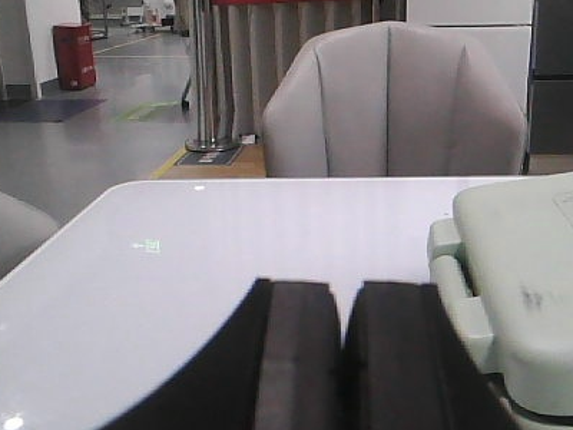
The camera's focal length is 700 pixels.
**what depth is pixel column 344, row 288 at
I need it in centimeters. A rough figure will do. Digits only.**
63

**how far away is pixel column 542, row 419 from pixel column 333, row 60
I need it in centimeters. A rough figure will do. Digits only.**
106

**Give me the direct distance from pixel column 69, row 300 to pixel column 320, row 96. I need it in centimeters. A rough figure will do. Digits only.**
79

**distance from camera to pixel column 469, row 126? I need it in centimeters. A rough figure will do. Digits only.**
130

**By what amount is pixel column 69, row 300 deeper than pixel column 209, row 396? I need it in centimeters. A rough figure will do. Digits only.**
56

